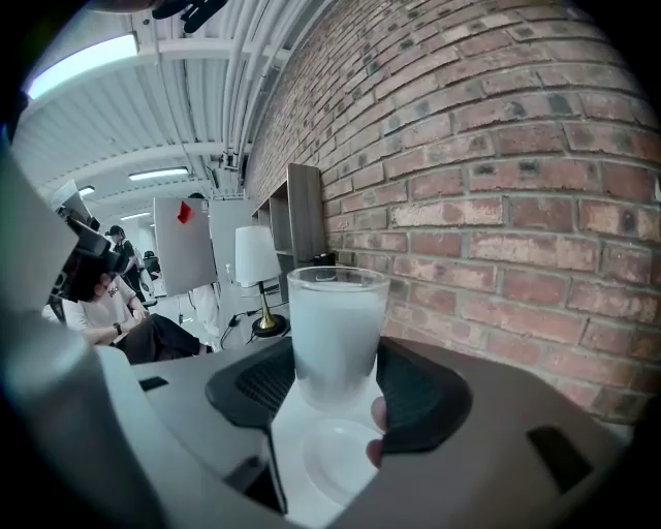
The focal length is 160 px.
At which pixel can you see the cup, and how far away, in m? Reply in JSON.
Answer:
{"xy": [337, 320], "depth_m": 0.065}

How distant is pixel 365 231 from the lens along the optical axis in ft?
1.431

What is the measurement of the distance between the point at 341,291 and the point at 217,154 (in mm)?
3605

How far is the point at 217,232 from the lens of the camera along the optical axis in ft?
4.464

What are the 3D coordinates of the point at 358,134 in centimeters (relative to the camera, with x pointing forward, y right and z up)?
(37.6, 7.4, 37.2)

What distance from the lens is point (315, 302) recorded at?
0.216 feet

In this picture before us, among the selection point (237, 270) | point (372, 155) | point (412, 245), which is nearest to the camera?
point (412, 245)

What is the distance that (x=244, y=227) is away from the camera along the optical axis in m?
0.451

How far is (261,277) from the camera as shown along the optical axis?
460 millimetres

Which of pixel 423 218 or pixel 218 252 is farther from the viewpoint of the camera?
pixel 218 252

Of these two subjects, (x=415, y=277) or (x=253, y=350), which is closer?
(x=253, y=350)

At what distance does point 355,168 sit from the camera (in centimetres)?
41.5

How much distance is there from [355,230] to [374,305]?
417 mm

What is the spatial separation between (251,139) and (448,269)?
3293 millimetres

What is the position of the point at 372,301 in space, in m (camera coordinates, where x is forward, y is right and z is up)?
(0.069, 0.018, -0.018)

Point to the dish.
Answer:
[341,461]

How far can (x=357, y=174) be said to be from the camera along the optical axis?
1.357 ft

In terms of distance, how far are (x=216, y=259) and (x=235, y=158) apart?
1989 millimetres

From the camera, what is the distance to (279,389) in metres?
0.070
